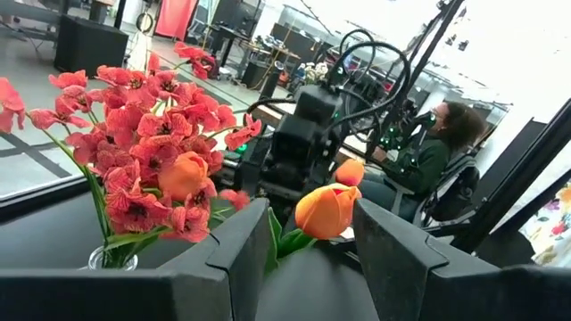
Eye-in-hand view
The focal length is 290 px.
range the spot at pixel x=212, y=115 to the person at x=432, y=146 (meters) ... 2.0
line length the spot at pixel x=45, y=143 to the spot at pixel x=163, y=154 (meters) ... 2.4
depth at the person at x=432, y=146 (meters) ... 1.9
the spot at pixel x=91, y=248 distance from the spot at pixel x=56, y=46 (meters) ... 3.6
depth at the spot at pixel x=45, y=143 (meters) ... 2.0
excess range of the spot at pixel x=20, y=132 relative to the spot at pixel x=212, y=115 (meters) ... 1.7
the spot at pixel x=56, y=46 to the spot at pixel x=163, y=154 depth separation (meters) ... 2.8
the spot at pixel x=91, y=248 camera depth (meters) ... 0.5
